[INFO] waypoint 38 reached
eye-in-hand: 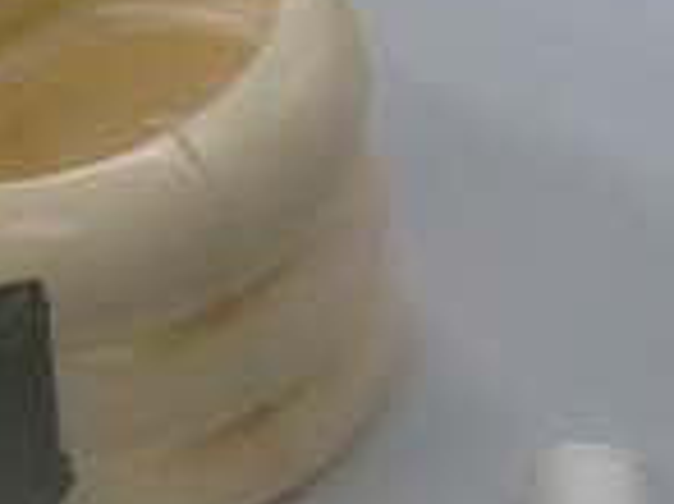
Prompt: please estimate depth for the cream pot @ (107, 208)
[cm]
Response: 14.7 cm

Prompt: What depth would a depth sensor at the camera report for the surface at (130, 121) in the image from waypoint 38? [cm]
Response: 22.7 cm

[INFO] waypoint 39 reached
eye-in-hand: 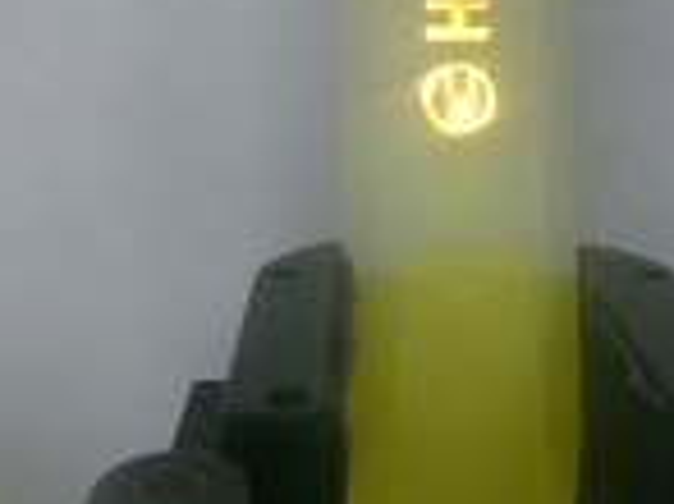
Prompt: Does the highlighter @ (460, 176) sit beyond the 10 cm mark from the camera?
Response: no

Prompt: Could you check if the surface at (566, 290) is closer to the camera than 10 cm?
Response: yes

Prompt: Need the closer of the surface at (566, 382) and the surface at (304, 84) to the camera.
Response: the surface at (566, 382)

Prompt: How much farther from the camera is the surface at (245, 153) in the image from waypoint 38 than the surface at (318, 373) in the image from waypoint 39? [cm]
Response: 8.0 cm

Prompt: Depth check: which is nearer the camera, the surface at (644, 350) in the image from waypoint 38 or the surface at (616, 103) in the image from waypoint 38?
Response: the surface at (644, 350) in the image from waypoint 38

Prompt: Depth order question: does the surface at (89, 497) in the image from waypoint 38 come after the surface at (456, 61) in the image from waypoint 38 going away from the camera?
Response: no

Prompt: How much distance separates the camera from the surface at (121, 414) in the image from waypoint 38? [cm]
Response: 17.5 cm

